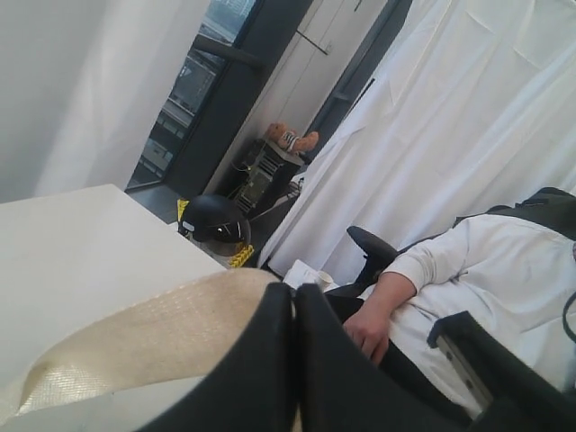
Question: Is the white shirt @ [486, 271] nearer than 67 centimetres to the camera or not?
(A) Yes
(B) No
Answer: B

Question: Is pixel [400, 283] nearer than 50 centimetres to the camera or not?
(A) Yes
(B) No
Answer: B

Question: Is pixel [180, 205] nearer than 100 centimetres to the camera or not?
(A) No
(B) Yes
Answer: A

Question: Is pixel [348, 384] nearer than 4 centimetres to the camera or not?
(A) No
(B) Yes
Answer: A

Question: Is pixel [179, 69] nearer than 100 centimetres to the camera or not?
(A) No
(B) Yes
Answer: B

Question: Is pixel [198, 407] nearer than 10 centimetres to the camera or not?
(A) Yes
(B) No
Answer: A

